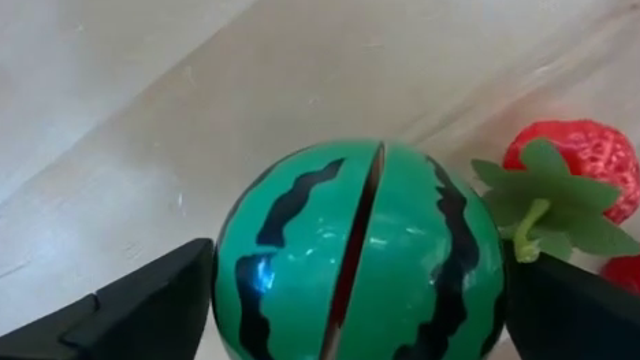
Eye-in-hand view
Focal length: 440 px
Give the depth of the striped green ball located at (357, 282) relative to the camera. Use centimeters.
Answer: 7.7
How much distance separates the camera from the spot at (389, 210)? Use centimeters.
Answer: 8.0
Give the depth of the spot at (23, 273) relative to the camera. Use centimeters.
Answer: 12.9
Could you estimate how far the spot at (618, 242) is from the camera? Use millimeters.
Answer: 97
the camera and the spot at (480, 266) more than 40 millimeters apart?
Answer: Yes
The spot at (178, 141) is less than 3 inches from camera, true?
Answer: No
